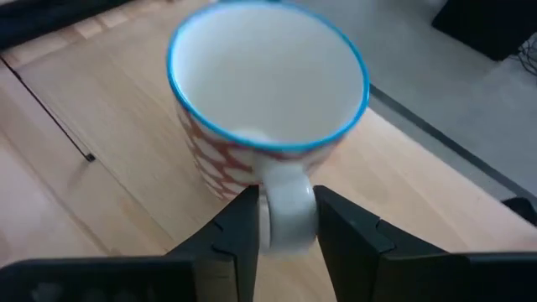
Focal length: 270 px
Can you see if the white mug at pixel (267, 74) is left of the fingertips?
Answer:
Yes
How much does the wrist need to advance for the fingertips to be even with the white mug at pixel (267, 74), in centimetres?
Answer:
~5.0 centimetres
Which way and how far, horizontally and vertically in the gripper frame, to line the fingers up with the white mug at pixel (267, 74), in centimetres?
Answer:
1.1 centimetres to the left, then 4.3 centimetres up
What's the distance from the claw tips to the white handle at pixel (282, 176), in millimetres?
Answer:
~14 millimetres
